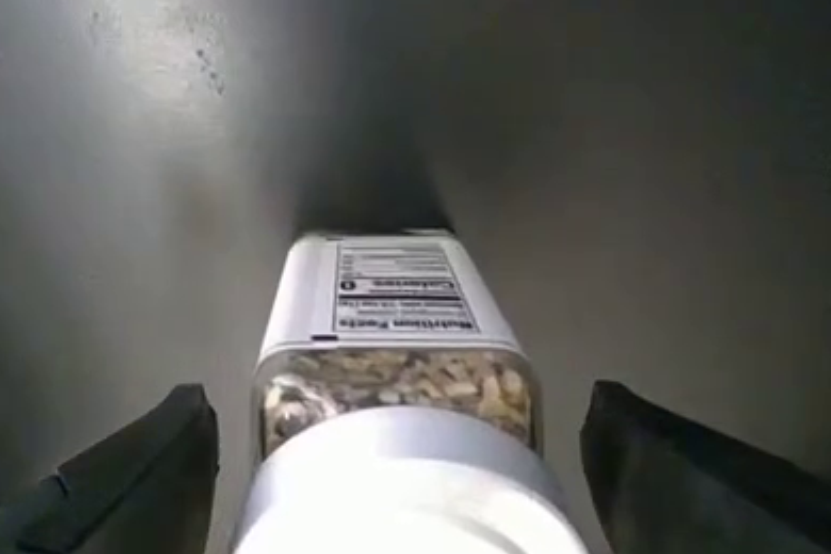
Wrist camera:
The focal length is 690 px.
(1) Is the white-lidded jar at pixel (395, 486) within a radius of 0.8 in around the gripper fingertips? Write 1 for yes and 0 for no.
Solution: 0
